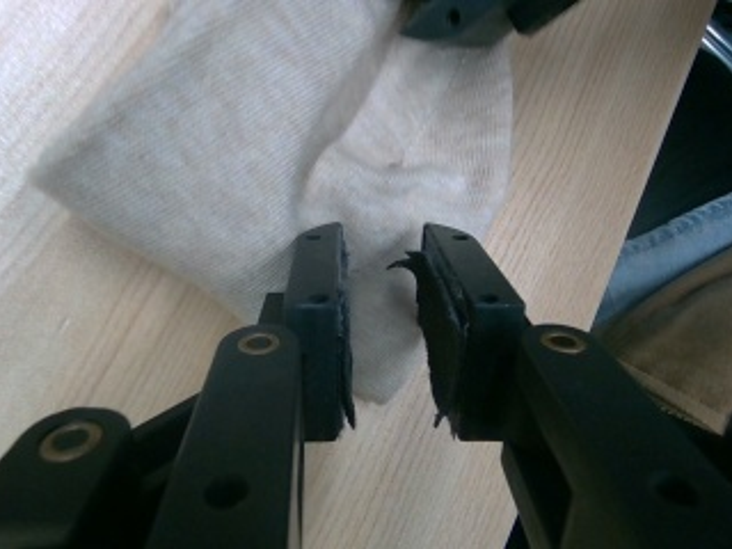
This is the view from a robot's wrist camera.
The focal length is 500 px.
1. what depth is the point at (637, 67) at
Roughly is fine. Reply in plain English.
The distance from the camera to the point at (637, 67) is 6 inches.
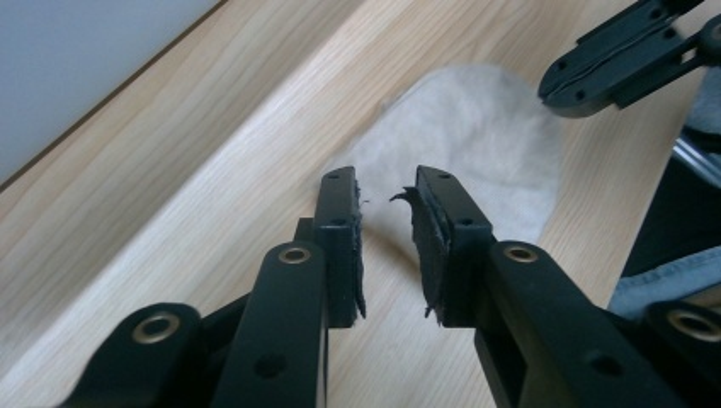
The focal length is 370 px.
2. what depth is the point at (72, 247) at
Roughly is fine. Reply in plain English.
The distance from the camera to the point at (72, 247) is 5 inches.
